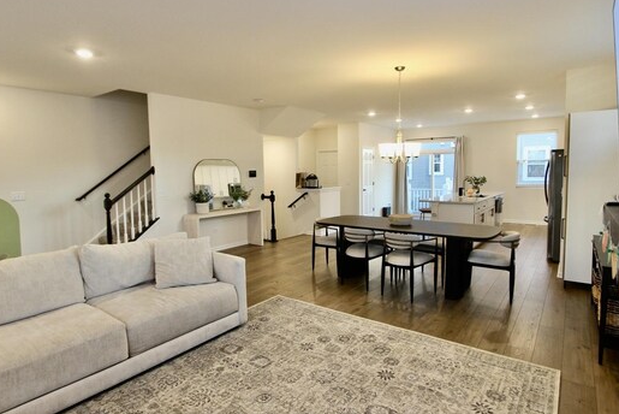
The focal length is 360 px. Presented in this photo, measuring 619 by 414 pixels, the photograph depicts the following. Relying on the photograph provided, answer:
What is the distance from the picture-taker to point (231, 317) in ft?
10.2

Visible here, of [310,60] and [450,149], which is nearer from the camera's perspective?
[310,60]

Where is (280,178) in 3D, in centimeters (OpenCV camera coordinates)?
(-63, -63, 803)

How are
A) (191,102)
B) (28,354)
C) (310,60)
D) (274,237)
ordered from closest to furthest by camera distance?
(28,354) → (310,60) → (191,102) → (274,237)

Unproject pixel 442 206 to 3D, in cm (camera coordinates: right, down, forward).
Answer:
(227, -1, 615)

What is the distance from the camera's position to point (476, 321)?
3.29 m

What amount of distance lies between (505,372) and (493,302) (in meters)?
1.40

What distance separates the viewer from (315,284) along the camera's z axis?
14.5ft

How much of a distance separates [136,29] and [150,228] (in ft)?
10.4

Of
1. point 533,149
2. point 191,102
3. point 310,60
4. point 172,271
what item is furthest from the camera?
point 533,149

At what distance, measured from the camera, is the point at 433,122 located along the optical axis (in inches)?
349

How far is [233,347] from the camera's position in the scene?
9.46 ft

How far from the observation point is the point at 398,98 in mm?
5801

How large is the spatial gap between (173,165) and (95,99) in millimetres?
1589

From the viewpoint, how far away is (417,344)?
2.85m

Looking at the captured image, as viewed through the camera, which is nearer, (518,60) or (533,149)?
(518,60)

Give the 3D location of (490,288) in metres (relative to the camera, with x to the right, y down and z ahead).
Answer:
(2.08, 0.93, 4.16)

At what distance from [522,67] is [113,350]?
485 cm

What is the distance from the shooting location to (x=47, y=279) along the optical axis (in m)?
2.62

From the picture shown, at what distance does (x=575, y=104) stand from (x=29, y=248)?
735cm

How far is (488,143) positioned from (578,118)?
17.9 ft

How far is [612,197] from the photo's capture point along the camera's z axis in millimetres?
3814

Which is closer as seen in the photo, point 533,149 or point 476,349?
point 476,349
